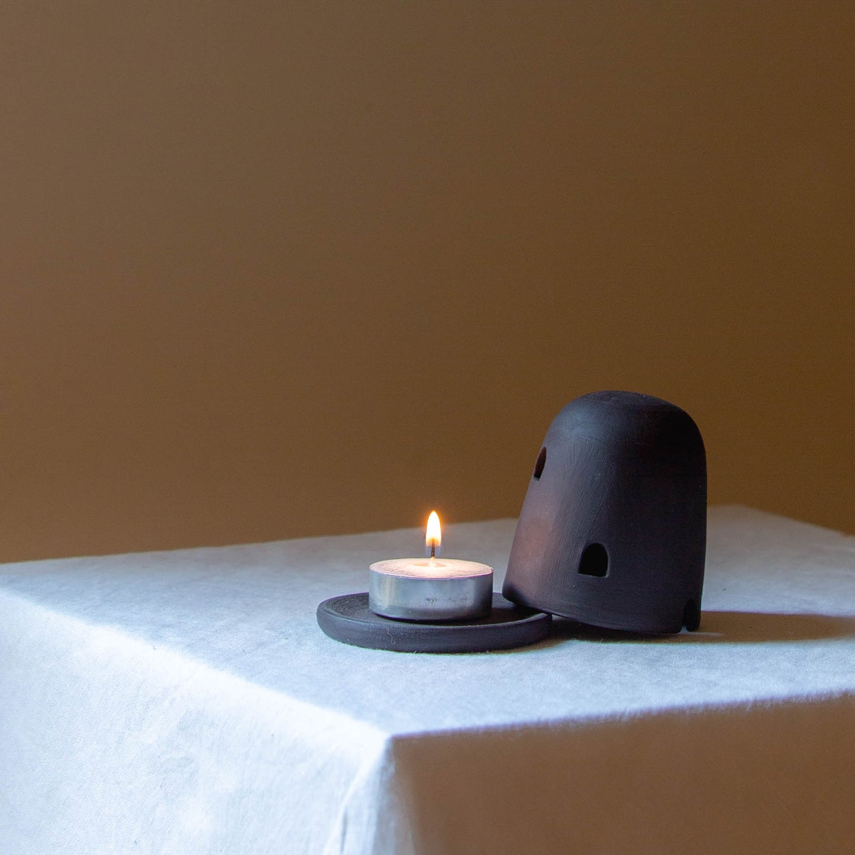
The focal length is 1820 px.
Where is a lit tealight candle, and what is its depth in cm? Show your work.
Pixel: (430, 585)
Edges: (368, 585), (491, 585)
Apparent span = 491 − 368 = 123 px
Physical span ≈ 3.8 cm
Distance = focal length × physical span / apparent span = 1820 × 3.8 / 123 = 56.2 cm
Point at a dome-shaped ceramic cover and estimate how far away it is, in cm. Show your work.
Pixel: (616, 516)
Edges: (600, 626), (631, 391)
Apparent span = √((631 − 600)² + (626 − 391)²) = 237 px
Physical span ≈ 7.4 cm
Distance = focal length × physical span / apparent span = 1820 × 7.4 / 237 = 56.8 cm
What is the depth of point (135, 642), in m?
0.570
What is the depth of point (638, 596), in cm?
56.7
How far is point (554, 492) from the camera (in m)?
0.578
